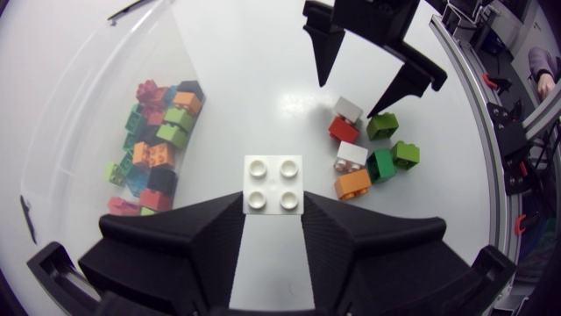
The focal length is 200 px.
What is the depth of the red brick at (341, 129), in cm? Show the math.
True size ≈ 3.1 cm
Endpoints: (331, 123), (356, 138)
Size in pixels = √((356 − 331)² + (138 − 123)²) = 29 px
Distance from the camera = focal length × true size / size in pixels = 200 × 3.1 / 29 = 21.4 cm
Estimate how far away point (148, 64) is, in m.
0.16
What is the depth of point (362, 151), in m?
0.20
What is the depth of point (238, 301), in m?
0.17
